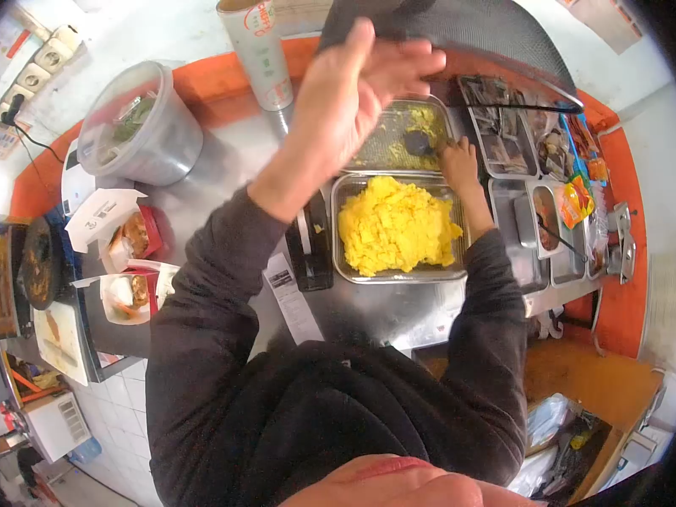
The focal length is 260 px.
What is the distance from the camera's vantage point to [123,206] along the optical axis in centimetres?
43.1

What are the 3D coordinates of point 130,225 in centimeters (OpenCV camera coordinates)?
(-51.2, -7.1, 48.7)

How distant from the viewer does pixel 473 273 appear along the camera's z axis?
36.8 cm

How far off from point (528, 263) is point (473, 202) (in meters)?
0.342

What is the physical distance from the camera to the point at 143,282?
47.6cm

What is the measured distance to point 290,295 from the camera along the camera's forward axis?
0.526m

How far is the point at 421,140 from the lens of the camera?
1.766ft

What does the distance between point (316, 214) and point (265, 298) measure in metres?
0.280

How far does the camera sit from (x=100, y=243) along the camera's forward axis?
444 mm

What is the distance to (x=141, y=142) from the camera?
1.006 feet

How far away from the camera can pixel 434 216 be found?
1.585 feet

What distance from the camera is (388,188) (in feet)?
1.599

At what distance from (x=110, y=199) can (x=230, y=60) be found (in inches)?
15.71

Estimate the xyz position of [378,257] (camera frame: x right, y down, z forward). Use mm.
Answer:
(78, 7, 496)

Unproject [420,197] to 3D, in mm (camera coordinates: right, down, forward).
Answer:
(168, -113, 500)
